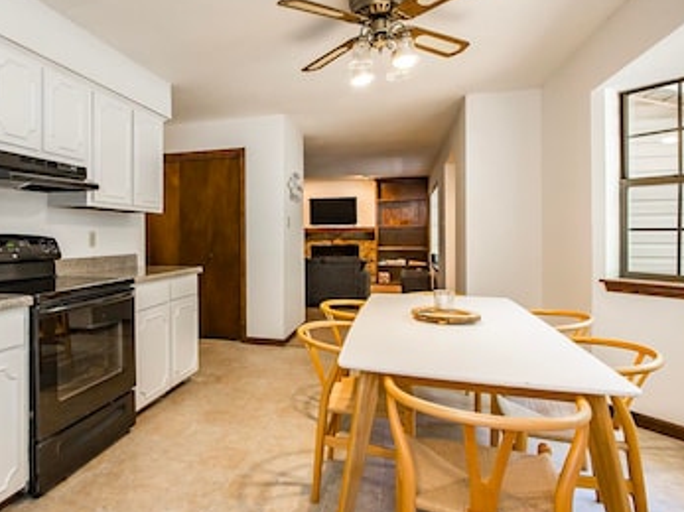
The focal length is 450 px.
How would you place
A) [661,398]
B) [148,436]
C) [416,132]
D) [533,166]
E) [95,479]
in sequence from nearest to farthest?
[95,479], [148,436], [661,398], [533,166], [416,132]

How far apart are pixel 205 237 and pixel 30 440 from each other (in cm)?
315

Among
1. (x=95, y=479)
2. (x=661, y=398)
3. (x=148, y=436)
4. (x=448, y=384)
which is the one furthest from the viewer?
(x=661, y=398)

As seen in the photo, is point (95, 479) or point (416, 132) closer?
point (95, 479)

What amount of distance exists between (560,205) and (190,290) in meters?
2.90

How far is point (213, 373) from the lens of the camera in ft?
12.1

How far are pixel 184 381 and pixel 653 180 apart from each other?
11.1 feet

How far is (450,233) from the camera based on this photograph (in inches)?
256

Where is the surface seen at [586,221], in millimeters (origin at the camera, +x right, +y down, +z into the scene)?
(1540, -241, 3341)

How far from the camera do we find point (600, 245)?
128 inches

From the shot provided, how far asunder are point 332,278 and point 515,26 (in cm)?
438

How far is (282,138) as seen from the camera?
4.64m

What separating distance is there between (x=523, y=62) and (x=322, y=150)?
12.1ft

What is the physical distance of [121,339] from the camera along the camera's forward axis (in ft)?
7.79

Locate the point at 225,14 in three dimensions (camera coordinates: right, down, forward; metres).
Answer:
(-0.67, -1.36, 2.40)

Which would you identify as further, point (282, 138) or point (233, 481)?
point (282, 138)

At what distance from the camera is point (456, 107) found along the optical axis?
15.5ft

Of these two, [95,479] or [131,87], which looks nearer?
[95,479]

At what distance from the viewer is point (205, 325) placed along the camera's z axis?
482 centimetres

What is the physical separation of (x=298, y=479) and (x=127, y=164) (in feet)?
7.37

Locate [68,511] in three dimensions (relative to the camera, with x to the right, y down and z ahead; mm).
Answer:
(-1162, 1072, 1774)

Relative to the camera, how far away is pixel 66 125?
2.35m

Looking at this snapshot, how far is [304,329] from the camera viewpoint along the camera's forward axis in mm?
2126
